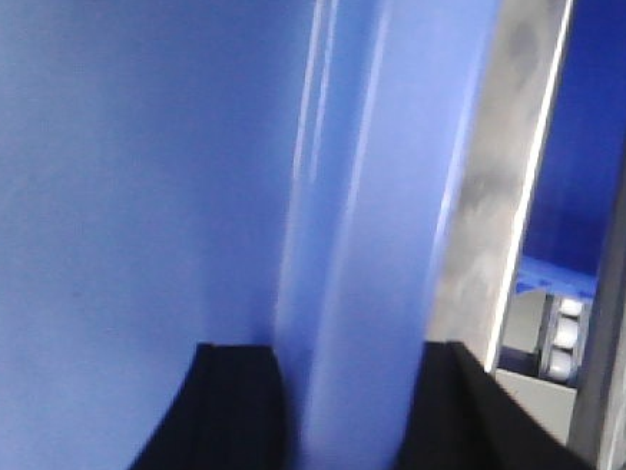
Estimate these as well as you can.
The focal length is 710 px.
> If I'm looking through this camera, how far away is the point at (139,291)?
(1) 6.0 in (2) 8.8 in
(1)
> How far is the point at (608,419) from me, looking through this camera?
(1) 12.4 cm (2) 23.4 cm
(2)
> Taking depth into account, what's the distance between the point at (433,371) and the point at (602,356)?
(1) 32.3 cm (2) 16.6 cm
(2)
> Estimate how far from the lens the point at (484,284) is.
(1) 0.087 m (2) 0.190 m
(2)
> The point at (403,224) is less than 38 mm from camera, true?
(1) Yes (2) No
(2)
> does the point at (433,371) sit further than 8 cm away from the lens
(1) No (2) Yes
(2)
